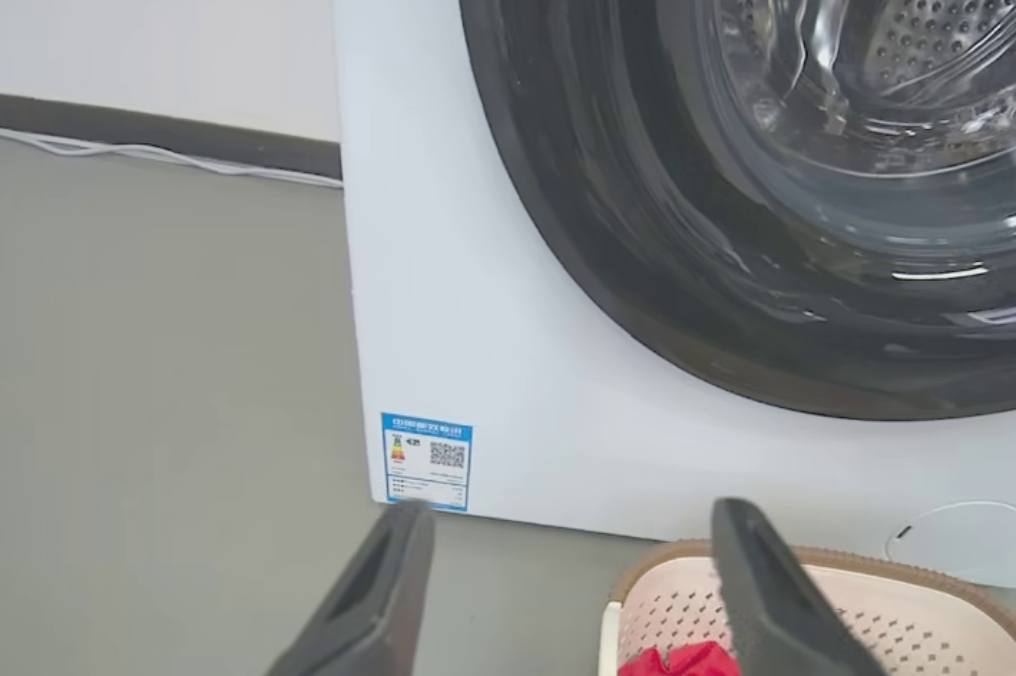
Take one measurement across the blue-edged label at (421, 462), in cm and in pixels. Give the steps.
Real size ~ 6.8 cm
Edges: (384, 459), (469, 466)
Size in pixels = sqrt((469 - 384)**2 + (466 - 459)**2) = 85 px
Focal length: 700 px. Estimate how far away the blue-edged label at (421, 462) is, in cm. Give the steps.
Depth = focal length * real size / size in pixels = 700 * 6.8 / 85 = 56.0 cm
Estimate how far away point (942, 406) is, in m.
0.429
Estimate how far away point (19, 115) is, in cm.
99.3
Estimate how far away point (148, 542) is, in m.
0.564
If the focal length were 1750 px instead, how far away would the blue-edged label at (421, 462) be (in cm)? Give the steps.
Depth = focal length * real size / size in pixels = 1750 * 6.8 / 85 = 140.0 cm
